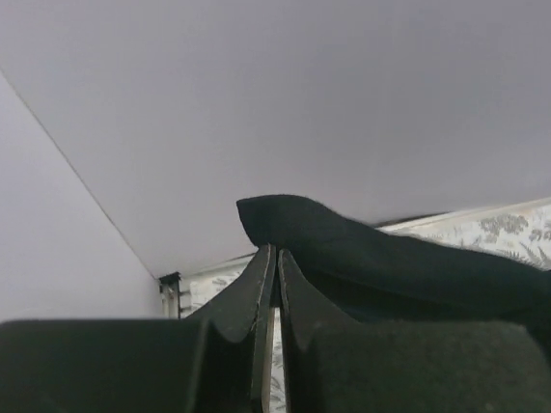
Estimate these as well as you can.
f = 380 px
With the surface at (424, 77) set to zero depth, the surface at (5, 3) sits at -5.1 inches.
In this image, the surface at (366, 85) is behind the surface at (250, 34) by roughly 2.8 inches.
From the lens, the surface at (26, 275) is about 12.4 inches away.
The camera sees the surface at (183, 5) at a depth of 13.4 inches.
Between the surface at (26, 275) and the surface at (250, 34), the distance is 11.7 inches.
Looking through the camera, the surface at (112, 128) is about 16.6 inches away.
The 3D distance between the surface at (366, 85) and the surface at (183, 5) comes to 8.6 inches.
